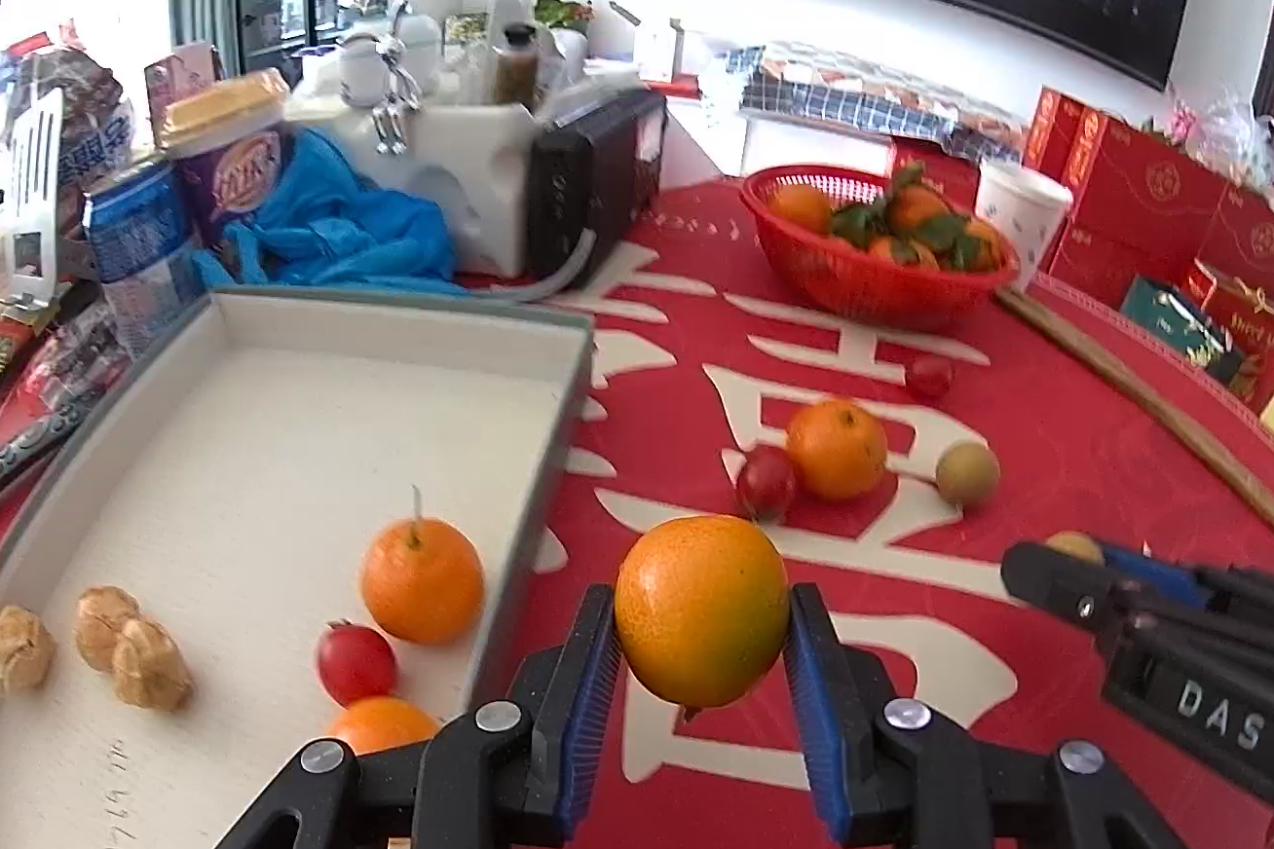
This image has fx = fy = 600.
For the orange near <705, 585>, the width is 3.1 cm.
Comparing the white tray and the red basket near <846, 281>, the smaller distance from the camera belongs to the white tray.
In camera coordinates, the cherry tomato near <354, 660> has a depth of 12.9 cm.
